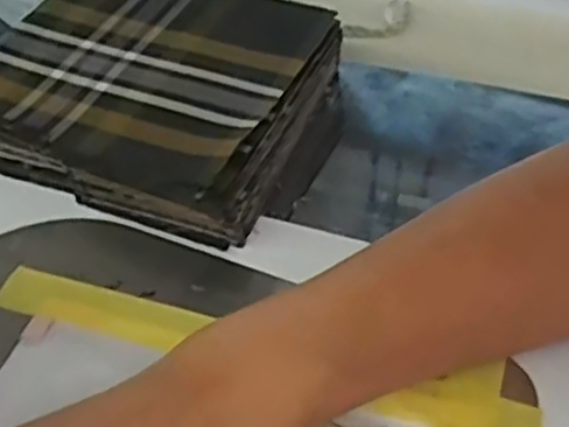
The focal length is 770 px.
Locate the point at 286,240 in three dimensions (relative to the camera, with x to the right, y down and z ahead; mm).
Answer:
(1, 14, 402)

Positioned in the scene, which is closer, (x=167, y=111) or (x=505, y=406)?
(x=505, y=406)

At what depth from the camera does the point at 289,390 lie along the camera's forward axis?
28.0 centimetres

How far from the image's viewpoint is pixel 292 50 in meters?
0.426

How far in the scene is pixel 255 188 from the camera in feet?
1.319

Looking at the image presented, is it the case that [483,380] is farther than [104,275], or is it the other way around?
[104,275]

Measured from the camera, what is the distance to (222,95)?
41.0 centimetres

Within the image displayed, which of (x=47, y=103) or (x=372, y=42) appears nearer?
(x=47, y=103)

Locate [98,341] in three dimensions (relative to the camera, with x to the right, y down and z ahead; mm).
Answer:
(-87, 60, 371)

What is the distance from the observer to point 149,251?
0.407 meters

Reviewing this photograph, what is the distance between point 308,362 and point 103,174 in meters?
0.169

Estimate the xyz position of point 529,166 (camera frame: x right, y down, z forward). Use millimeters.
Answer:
(103, -20, 316)

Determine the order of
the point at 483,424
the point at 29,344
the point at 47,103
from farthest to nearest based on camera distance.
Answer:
the point at 47,103
the point at 29,344
the point at 483,424

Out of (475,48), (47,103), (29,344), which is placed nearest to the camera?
(29,344)

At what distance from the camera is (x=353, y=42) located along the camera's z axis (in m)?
0.531

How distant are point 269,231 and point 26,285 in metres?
0.124

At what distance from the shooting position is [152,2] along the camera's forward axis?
1.547 ft

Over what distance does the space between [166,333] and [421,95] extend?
210mm

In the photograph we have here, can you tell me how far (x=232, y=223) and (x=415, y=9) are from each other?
0.237 meters

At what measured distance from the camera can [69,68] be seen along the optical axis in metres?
0.439

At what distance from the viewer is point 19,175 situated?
44.4 cm

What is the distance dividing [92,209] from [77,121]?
0.160ft

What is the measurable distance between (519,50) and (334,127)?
0.147m
